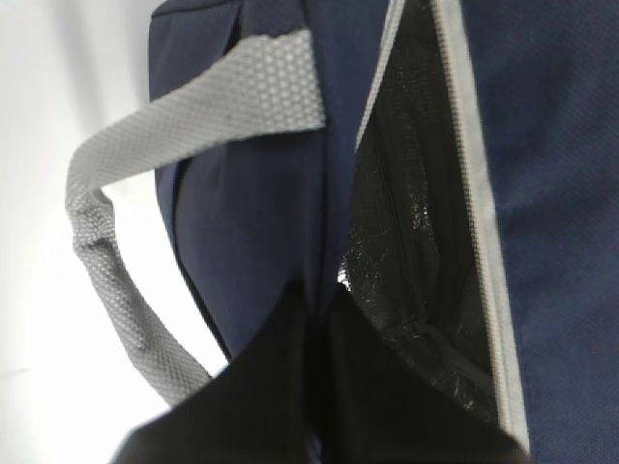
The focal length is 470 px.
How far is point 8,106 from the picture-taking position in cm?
27.3

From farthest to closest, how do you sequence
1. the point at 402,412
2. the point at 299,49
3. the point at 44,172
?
1. the point at 44,172
2. the point at 299,49
3. the point at 402,412

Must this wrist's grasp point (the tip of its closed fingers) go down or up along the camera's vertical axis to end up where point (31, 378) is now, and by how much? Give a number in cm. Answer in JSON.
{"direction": "down", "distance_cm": 7.0}

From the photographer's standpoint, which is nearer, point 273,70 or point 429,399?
point 429,399

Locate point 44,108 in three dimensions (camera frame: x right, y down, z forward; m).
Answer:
(-0.153, -0.062, 0.278)

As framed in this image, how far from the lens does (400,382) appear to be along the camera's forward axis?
0.245ft

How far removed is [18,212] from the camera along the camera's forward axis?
28.3 centimetres

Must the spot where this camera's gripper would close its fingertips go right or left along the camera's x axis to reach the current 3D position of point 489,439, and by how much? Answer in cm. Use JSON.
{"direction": "right", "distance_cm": 1.9}

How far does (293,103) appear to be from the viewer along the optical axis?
3.64 inches

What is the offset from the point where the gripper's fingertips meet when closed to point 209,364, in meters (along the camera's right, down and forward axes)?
(-0.070, 0.070, 0.205)

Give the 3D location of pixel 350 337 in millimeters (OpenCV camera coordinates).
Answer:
(8, 23, 89)

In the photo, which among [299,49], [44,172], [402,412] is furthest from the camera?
[44,172]

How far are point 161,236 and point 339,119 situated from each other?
0.777 feet

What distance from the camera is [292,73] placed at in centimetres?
9.0

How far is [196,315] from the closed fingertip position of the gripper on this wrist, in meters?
0.214

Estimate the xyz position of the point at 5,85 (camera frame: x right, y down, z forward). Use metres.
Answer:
(-0.172, -0.074, 0.271)

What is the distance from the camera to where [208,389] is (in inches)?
2.78

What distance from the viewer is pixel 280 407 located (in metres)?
0.065

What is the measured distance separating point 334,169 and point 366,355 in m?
0.035

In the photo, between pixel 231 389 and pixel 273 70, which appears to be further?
pixel 273 70

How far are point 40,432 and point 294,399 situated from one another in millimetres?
314

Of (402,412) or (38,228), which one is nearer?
(402,412)

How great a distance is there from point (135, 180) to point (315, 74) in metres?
0.232

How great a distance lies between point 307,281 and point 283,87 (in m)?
0.040

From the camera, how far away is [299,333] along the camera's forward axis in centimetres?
9.1

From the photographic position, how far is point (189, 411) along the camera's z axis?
6.3 centimetres
